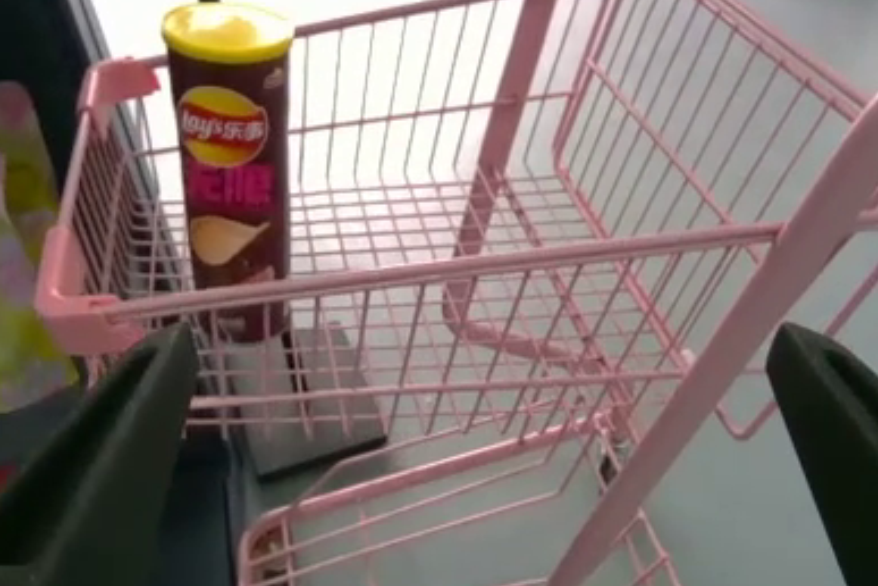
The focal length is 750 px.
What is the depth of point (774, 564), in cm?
113.2
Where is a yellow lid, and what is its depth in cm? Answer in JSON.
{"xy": [214, 32], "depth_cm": 38.7}
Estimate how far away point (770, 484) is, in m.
1.23
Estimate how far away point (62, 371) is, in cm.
61.9
